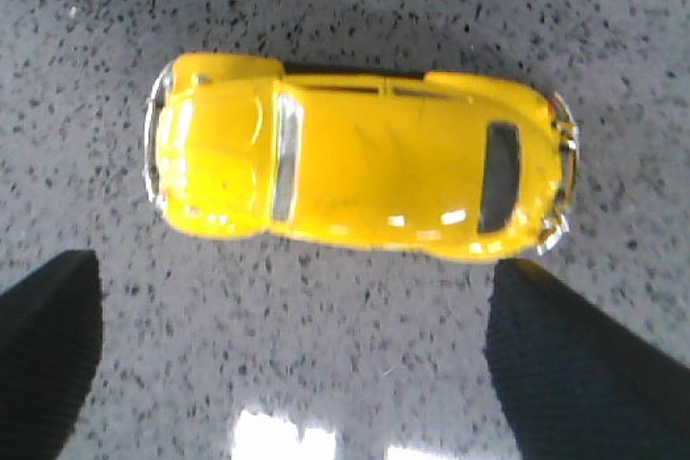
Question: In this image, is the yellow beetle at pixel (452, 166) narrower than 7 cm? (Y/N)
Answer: Y

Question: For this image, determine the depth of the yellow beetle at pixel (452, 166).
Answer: Maybe 14.6 cm.

